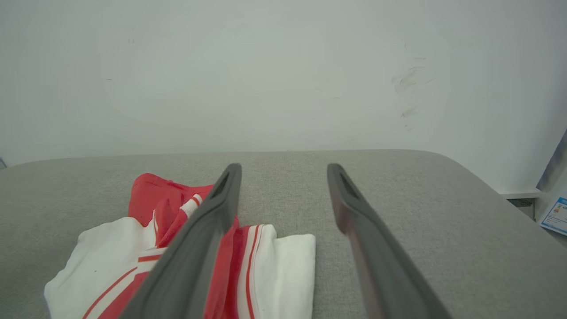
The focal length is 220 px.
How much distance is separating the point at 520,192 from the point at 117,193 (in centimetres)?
117.4

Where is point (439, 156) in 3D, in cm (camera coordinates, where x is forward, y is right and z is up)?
(44.2, 32.6, 0.2)

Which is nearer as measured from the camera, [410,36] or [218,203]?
[218,203]

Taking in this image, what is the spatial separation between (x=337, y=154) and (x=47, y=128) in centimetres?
95.7

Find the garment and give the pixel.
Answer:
[155,251]

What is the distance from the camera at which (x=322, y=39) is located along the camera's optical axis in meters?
0.538

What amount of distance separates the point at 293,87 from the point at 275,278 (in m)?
0.501

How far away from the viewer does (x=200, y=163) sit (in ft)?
1.420

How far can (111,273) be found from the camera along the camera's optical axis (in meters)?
0.192

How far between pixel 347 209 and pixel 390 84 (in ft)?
1.978

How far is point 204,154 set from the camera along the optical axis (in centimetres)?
48.2

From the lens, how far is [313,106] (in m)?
0.617

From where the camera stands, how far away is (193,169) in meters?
0.411

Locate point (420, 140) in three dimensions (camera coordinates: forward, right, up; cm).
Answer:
(64.7, 41.5, 5.1)

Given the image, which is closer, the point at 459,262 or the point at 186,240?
the point at 186,240

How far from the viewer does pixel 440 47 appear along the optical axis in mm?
530

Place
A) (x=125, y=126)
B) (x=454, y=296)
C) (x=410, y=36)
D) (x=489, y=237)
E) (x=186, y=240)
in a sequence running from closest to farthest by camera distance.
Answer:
(x=186, y=240) → (x=454, y=296) → (x=489, y=237) → (x=410, y=36) → (x=125, y=126)

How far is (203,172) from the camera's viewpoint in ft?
1.302
